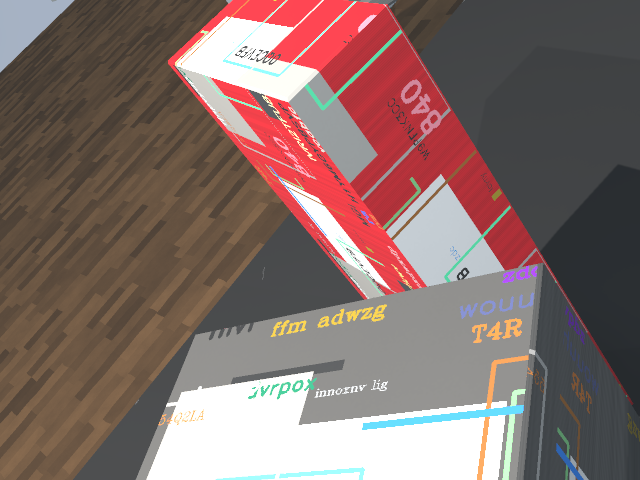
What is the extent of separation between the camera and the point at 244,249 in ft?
5.903

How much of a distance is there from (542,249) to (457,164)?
17.7 cm

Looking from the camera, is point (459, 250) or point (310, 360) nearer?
point (310, 360)

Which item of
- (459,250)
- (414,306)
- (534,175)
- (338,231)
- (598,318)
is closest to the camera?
(414,306)

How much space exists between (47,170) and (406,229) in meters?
2.766

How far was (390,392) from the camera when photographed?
0.165 meters

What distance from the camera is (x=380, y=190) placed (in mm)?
238

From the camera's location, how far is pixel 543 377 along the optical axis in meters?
0.154

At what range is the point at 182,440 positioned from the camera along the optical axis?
19.1cm

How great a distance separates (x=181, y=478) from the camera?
0.182 m

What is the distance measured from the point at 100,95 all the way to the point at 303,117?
2.997 metres

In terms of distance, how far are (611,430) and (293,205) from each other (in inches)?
6.45

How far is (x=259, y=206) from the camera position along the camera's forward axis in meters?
1.887

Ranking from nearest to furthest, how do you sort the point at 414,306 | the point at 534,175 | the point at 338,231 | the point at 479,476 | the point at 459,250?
the point at 479,476, the point at 414,306, the point at 459,250, the point at 338,231, the point at 534,175

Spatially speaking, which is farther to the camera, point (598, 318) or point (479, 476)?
point (598, 318)

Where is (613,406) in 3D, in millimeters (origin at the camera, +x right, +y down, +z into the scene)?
(64, 36, 184)

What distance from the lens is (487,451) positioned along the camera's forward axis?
144 mm

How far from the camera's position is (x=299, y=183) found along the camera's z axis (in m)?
0.280

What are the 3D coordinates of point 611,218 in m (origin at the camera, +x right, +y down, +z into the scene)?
(0.137, -0.010, 0.399)

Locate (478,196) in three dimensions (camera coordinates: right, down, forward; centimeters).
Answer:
(4.8, -1.3, 25.7)

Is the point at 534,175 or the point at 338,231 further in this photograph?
the point at 534,175

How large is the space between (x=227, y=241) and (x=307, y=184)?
160.2cm

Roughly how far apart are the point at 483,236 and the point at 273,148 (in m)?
0.071
